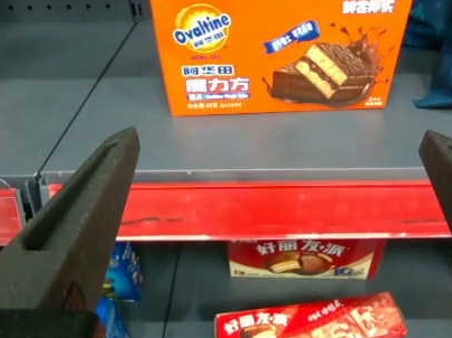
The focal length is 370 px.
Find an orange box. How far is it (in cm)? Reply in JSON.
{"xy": [278, 39], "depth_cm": 26.7}
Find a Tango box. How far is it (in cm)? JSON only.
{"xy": [359, 321], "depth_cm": 47.5}
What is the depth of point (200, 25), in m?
0.261
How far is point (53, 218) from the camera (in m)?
0.083
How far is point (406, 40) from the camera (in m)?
0.402
